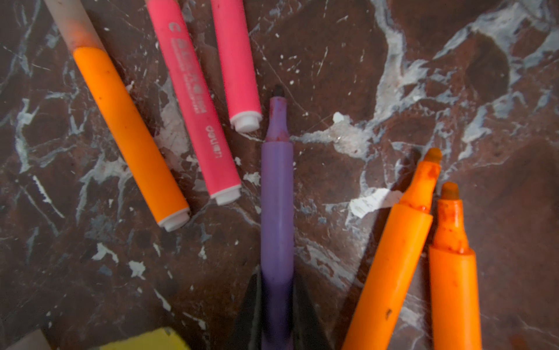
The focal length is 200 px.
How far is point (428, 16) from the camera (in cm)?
9.2
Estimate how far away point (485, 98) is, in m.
0.089
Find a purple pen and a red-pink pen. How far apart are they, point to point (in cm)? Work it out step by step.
Purple pen: pixel (276, 236), depth ≈ 8.4 cm
Red-pink pen: pixel (212, 151), depth ≈ 9.2 cm
Offset in the image plane ≈ 4.6 cm
Depth offset = 9.2 - 8.4 = 0.8 cm
Straight-line distance = √(offset in the image plane² + depth offset²) = √(4.6² + 0.8²) = 4.7 cm
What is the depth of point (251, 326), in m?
0.063
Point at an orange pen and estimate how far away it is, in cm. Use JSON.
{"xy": [410, 219], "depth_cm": 8.1}
